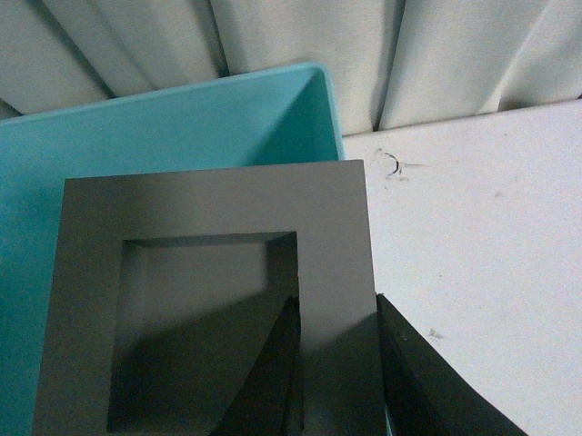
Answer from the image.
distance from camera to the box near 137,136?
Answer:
It's roughly 260 mm from the lens.
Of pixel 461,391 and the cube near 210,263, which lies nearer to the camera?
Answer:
Pixel 461,391, I think.
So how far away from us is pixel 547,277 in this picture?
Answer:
256 mm, roughly.
